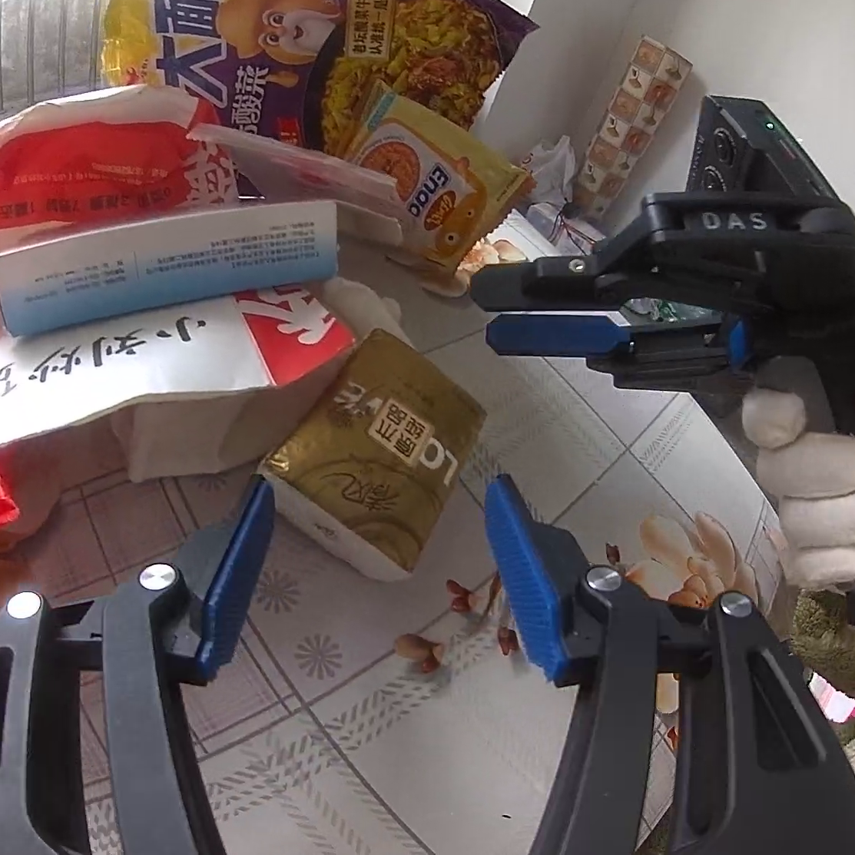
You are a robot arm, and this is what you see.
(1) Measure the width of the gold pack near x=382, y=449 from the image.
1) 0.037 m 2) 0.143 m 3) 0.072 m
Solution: 3
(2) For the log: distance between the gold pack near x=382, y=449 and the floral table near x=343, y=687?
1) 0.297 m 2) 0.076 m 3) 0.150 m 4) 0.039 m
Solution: 2
